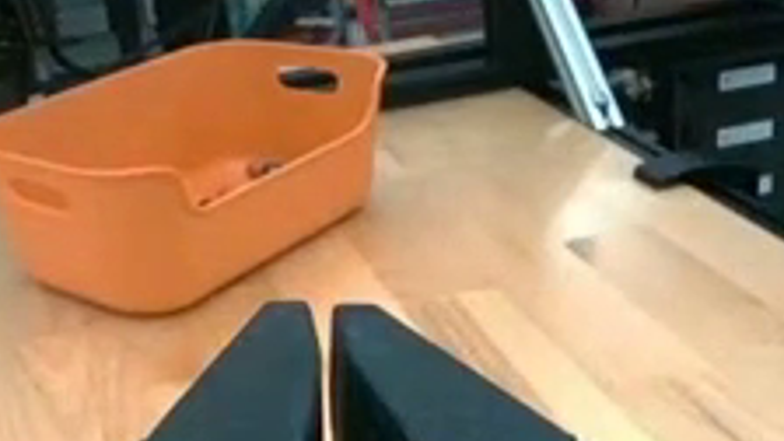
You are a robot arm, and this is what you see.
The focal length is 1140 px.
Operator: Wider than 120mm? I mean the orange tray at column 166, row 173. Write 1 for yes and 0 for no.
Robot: 1
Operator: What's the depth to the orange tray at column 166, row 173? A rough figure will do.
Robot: around 505mm
